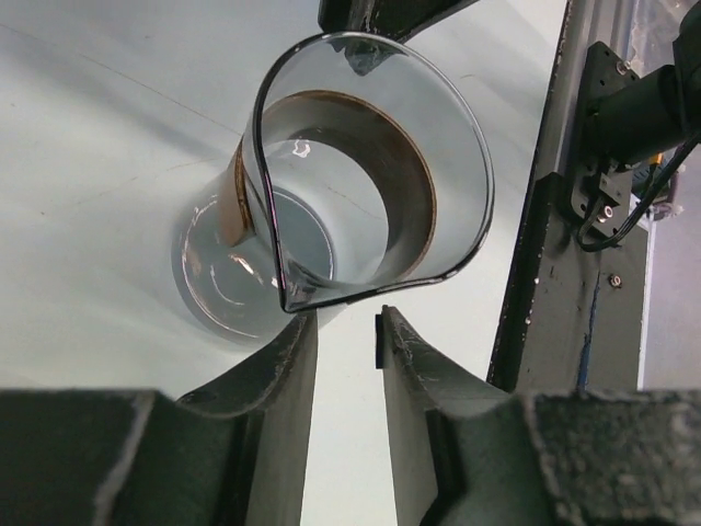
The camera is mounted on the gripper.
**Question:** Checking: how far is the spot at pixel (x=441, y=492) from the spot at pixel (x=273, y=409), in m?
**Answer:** roughly 0.028 m

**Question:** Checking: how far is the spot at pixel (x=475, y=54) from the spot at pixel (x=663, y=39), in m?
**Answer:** roughly 0.307 m

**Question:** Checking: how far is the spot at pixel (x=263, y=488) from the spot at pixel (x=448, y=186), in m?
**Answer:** roughly 0.101 m

